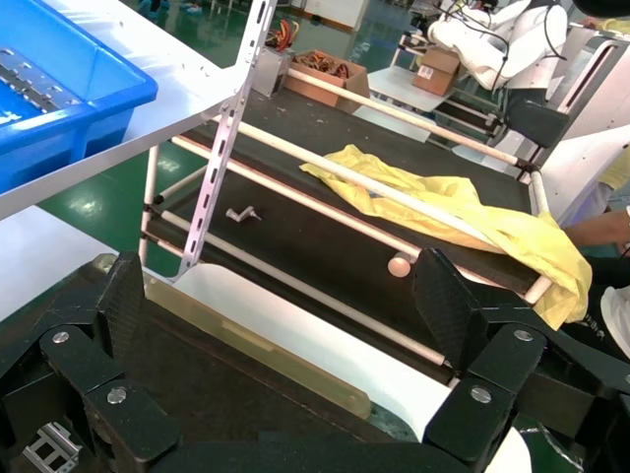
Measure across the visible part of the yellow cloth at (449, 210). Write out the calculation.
True size ≈ 69.4 cm
Edge pixels: (344, 147), (587, 293)
Size in the image = √((587 - 344)² + (293 - 147)²) = 283 px
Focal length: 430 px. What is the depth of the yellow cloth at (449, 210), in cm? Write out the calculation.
Depth = focal length × true size / size in the image = 430 × 69.4 / 283 = 105.4 cm
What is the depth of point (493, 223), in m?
0.959
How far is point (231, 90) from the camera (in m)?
0.571
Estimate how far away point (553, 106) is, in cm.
169.5
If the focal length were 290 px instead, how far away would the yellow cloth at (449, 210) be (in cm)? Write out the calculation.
Depth = focal length × true size / size in the image = 290 × 69.4 / 283 = 71.1 cm
